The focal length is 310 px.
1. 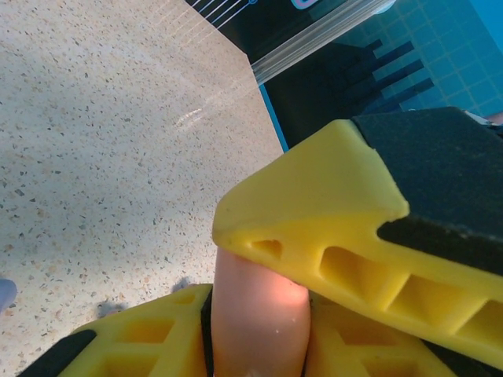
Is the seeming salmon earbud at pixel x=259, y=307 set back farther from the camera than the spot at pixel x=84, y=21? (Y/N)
N
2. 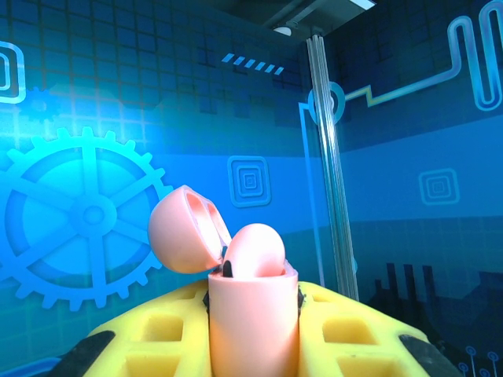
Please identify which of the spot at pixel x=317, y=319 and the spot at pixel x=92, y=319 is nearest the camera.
the spot at pixel x=317, y=319
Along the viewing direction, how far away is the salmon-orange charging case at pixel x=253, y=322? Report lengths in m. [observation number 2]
approx. 0.062 metres
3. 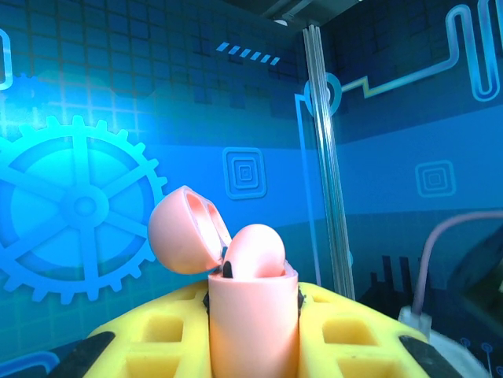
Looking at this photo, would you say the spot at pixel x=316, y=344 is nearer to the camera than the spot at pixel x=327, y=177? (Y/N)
Y
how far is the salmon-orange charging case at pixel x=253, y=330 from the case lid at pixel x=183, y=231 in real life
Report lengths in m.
approx. 0.026 metres
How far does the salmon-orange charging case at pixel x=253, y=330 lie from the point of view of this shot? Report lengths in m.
approx. 0.062 metres
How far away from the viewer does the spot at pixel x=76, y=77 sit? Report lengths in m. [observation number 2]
approx. 0.503 metres
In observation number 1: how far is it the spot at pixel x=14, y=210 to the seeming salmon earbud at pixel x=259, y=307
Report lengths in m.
approx. 0.170 metres
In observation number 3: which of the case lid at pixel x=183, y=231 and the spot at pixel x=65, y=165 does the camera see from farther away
the spot at pixel x=65, y=165
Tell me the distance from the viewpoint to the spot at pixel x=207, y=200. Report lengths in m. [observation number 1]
approx. 0.331 metres
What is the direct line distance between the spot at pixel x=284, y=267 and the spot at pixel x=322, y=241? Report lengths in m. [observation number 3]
approx. 0.780 metres
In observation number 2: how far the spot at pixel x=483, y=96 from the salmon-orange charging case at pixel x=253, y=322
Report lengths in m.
approx. 0.723 metres
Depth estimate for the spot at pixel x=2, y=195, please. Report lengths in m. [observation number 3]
approx. 0.417 metres
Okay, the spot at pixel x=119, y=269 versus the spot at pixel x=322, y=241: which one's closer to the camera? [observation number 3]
the spot at pixel x=119, y=269
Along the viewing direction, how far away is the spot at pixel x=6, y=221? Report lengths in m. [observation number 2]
approx. 0.423 metres
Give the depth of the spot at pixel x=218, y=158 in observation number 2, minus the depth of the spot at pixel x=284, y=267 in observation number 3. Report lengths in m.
0.579 metres
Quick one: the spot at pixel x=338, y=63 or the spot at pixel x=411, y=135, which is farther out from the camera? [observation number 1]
the spot at pixel x=338, y=63
